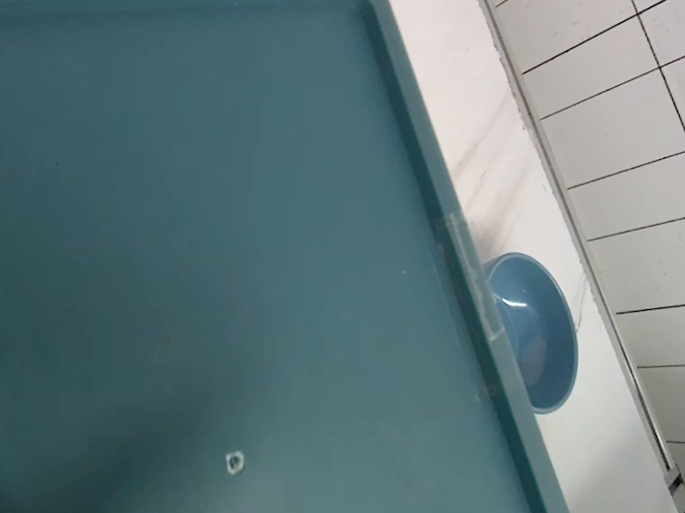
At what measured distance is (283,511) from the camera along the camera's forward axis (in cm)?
13.1

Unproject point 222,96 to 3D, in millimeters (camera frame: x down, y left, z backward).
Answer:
(-38, 30, -144)

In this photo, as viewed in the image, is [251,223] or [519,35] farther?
[519,35]

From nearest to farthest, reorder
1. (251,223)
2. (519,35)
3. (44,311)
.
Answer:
(44,311), (251,223), (519,35)

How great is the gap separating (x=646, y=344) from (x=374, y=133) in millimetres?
628

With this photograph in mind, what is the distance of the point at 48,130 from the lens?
0.11 meters

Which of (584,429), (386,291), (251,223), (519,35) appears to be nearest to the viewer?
(251,223)

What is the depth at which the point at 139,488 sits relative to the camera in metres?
0.11

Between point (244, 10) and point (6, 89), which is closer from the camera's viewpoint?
point (6, 89)

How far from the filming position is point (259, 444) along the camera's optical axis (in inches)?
5.13

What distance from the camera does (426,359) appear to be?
16.7 cm

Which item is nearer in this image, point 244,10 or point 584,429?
point 244,10

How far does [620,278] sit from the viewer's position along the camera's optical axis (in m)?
0.72

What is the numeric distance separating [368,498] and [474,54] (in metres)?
0.56

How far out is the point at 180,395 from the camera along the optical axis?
0.397ft

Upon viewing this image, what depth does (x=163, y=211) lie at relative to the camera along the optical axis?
0.13 metres

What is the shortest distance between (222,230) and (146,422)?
0.144ft

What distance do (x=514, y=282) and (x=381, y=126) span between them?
39.8 centimetres

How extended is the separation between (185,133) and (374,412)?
0.08 meters

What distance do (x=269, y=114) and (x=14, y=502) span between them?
0.333 ft

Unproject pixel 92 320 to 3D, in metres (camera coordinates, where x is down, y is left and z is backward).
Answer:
(0.012, 0.050, -0.112)

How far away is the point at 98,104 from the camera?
0.12 meters

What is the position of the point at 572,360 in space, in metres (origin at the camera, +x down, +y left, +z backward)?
(0.078, -0.179, -0.558)
